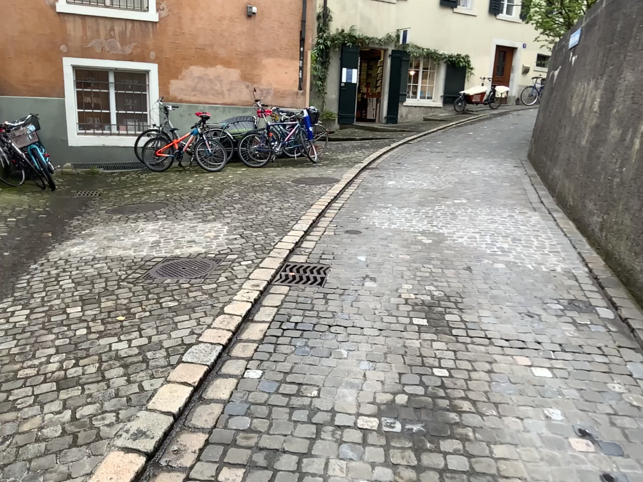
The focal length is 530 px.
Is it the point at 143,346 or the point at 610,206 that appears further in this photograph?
the point at 610,206

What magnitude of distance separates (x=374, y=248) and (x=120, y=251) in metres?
2.21

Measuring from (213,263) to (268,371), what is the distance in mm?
1678

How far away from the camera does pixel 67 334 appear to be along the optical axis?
9.96 feet

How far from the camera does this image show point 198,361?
2668 mm

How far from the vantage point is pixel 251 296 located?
3.53m

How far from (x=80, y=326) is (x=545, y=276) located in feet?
10.9

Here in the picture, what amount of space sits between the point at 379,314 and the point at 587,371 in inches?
47.6

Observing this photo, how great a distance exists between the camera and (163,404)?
2.32m

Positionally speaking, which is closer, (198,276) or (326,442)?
(326,442)

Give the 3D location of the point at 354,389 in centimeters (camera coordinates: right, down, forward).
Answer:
(18, 71, 256)

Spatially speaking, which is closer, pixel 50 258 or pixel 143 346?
pixel 143 346

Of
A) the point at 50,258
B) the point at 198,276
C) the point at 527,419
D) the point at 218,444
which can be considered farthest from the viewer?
the point at 50,258

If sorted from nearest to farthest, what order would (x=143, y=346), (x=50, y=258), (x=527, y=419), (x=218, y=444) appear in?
1. (x=218, y=444)
2. (x=527, y=419)
3. (x=143, y=346)
4. (x=50, y=258)

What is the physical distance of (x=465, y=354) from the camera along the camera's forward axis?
292 centimetres

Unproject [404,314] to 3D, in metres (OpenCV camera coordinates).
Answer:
(0.56, 0.46, 3.41)

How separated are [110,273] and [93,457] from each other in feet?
7.43

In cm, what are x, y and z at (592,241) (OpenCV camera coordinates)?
(253, 0, 488)

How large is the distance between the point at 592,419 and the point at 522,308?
121 cm

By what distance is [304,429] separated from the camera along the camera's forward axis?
2246 millimetres

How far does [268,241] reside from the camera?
4.77m

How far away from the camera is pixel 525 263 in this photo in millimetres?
4418

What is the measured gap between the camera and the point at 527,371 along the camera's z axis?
2.76 metres
